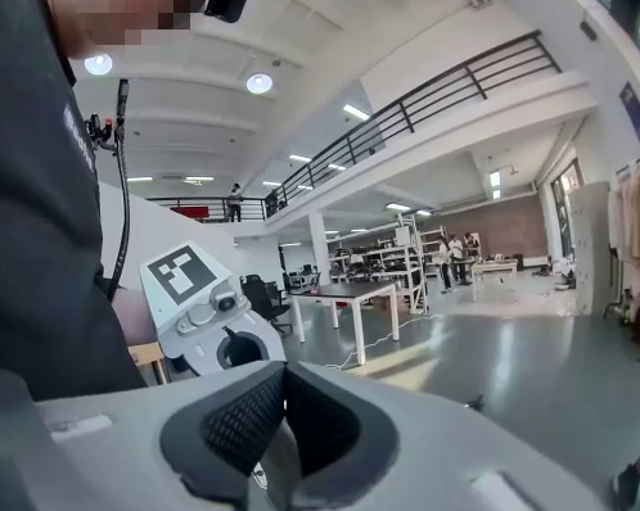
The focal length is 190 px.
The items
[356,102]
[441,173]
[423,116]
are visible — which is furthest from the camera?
[356,102]

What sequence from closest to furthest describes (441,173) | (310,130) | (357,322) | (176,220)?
(357,322) → (176,220) → (441,173) → (310,130)

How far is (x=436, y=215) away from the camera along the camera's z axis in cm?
653.0

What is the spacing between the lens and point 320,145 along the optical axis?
20.607 feet

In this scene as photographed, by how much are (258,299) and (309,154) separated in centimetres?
582.3

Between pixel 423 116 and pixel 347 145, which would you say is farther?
pixel 347 145

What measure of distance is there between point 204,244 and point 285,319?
2295mm

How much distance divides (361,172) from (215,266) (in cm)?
351.7

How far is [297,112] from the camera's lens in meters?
4.311

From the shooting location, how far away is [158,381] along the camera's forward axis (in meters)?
0.840

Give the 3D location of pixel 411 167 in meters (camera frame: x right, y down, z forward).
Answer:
(1.387, -1.290, 2.704)

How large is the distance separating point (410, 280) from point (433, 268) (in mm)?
4390

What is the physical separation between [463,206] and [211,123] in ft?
26.920

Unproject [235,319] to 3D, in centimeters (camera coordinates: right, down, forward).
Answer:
(-8.6, 6.6, 18.2)

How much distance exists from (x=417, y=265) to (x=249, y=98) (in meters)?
5.760

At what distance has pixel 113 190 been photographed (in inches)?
89.39

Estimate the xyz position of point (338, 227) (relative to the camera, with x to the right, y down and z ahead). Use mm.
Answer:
(600, -876, 6212)

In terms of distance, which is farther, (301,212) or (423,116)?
(301,212)

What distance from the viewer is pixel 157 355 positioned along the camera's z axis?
791 mm

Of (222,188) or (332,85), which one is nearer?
(332,85)

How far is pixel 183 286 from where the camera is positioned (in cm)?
14.9

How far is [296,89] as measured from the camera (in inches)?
161.29

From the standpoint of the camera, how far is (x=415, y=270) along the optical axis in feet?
10.611
